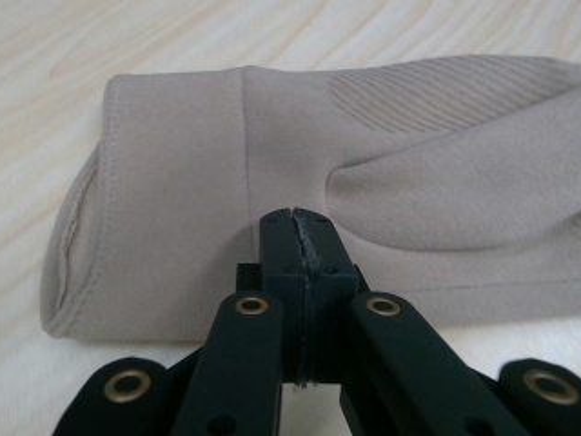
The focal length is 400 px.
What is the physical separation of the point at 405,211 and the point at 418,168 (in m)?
0.014

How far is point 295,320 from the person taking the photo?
0.262ft

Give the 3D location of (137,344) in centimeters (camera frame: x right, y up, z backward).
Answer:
(-3.6, -3.0, -8.9)

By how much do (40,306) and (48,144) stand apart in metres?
0.058

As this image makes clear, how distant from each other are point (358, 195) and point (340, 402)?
2.11 inches

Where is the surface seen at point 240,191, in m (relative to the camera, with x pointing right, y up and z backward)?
(-0.015, 0.008, -0.115)

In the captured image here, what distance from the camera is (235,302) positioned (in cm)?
7.3

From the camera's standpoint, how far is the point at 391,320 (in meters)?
0.069

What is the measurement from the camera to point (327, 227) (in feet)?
0.316

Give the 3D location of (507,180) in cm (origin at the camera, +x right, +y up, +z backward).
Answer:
(5.7, 1.0, -10.8)

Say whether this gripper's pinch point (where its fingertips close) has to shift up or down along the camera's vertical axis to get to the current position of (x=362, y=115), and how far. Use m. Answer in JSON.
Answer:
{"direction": "up", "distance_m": 0.040}

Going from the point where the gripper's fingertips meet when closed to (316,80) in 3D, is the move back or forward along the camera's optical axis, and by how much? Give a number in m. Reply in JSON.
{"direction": "forward", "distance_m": 0.020}

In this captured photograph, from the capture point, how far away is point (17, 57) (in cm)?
14.5

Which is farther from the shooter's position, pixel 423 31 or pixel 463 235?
pixel 423 31

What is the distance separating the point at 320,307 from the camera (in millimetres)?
79

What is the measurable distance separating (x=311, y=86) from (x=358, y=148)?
30 mm

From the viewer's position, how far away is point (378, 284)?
0.318 ft

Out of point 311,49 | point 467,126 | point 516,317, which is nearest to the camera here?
point 516,317

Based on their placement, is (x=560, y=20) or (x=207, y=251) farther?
(x=560, y=20)

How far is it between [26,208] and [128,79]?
0.193 feet

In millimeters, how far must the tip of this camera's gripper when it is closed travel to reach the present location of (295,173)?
21

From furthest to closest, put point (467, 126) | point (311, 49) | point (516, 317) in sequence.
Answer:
point (311, 49) > point (467, 126) > point (516, 317)

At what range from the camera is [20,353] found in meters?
0.102

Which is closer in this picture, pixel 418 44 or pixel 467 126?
pixel 467 126

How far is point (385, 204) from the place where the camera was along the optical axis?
0.350 ft

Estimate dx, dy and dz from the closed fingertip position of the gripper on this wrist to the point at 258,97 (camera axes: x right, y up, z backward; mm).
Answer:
(-10, 46, -13)
